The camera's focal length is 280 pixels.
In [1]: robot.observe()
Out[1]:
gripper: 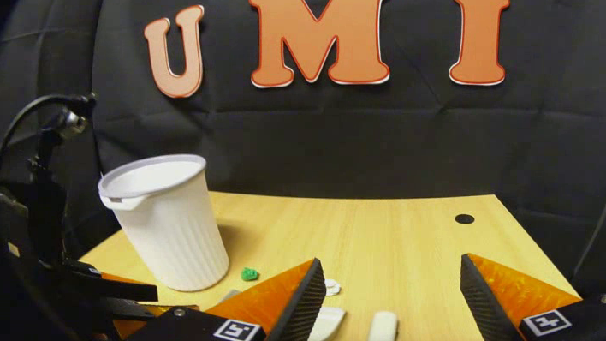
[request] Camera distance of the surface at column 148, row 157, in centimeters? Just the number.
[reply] 82.6
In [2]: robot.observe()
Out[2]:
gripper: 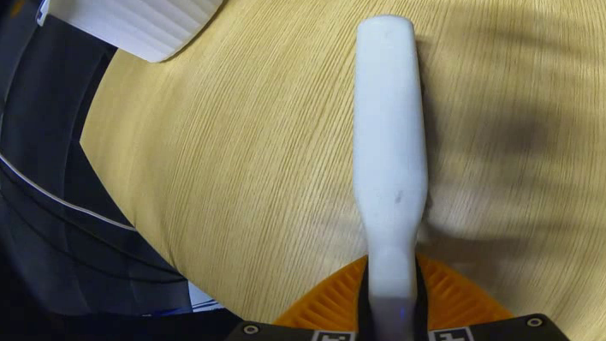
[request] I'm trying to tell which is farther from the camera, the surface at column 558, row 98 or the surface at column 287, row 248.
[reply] surface at column 287, row 248
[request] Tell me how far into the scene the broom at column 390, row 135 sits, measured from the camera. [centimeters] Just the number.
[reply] 11.1
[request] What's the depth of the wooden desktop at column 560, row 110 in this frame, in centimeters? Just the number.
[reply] 10.7
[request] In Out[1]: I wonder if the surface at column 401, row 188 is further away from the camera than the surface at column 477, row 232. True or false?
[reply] true
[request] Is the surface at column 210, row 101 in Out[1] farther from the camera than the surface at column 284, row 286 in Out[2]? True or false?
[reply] true
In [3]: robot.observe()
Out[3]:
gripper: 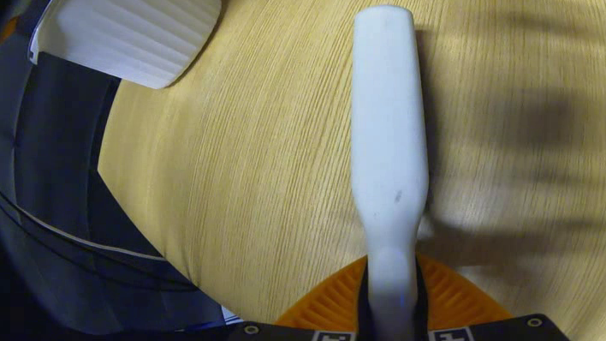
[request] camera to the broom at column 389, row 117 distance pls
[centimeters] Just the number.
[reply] 11.0
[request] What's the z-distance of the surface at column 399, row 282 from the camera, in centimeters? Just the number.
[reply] 9.9
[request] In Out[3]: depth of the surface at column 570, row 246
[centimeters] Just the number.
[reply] 9.1
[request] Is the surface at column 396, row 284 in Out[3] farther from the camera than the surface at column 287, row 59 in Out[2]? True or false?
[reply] false
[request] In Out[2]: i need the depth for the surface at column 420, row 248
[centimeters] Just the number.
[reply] 14.7
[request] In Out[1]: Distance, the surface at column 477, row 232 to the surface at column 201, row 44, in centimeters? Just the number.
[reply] 84.1
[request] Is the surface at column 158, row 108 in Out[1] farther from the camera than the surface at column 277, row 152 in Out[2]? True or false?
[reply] true
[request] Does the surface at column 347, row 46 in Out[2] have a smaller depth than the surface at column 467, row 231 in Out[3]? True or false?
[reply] false
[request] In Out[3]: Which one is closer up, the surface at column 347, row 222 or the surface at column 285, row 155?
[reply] surface at column 347, row 222
